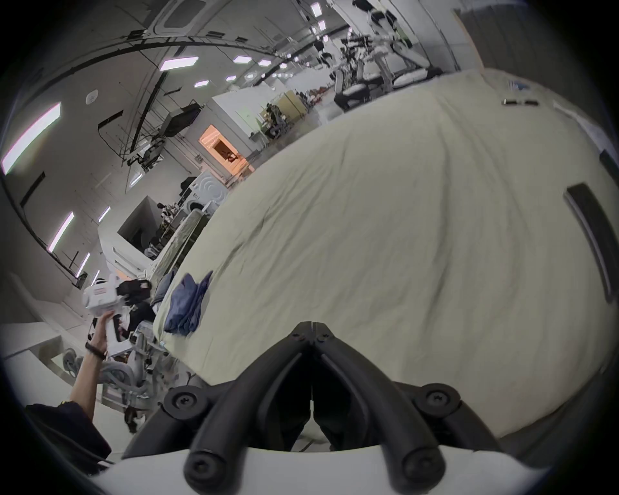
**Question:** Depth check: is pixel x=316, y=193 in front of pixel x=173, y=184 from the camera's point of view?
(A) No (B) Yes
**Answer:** (B) Yes

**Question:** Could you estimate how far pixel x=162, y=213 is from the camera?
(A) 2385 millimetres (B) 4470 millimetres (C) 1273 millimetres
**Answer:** (B) 4470 millimetres

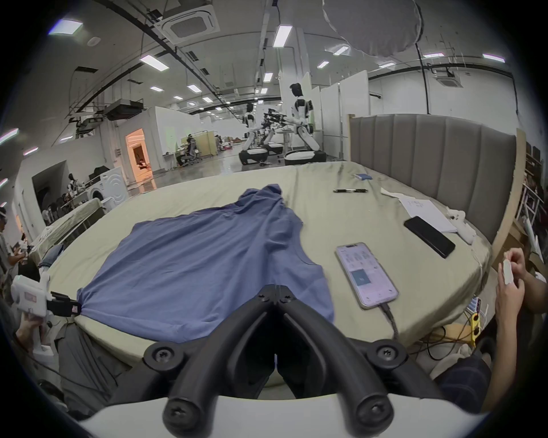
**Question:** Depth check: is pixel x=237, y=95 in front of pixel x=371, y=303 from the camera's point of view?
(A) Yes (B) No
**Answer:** (B) No

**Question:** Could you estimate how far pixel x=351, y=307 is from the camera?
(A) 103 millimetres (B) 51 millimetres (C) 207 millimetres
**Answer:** (C) 207 millimetres

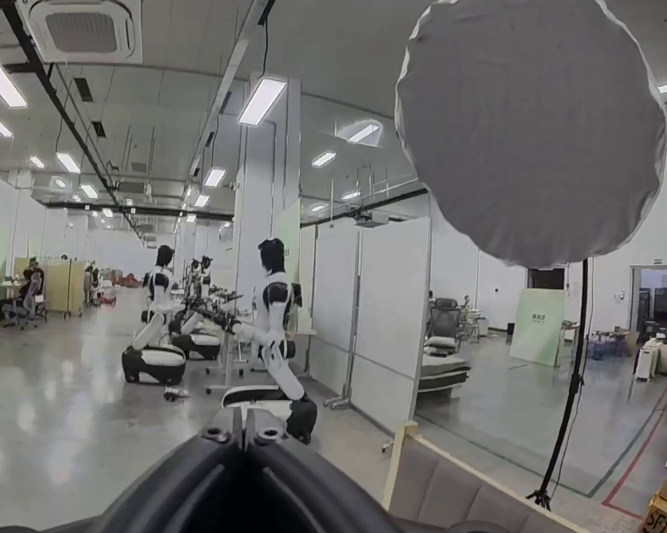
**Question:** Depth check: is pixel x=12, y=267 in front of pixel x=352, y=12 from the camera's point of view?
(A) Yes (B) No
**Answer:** (B) No

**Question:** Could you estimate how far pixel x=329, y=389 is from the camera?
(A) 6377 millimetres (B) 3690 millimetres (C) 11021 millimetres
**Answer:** (B) 3690 millimetres

